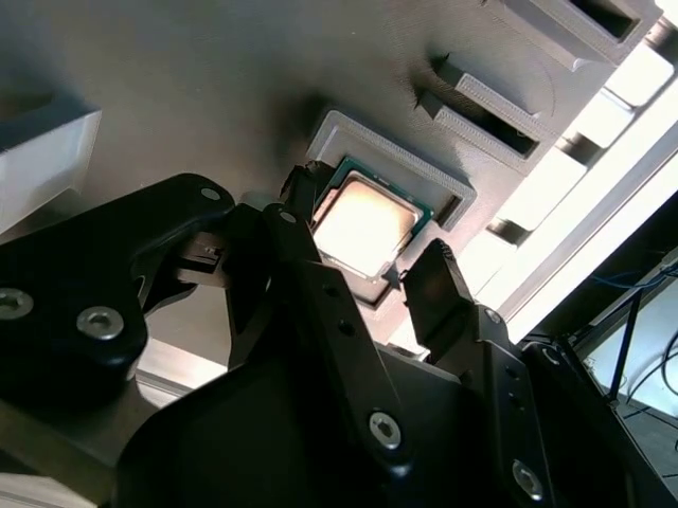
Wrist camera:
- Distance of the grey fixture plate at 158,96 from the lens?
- ~13.8 cm.
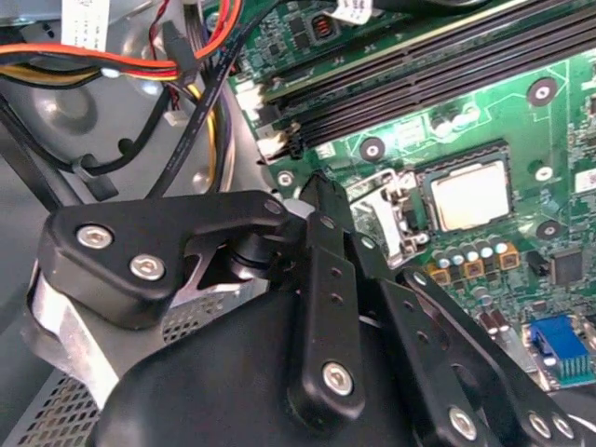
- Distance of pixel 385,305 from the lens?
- ~9.3 cm.
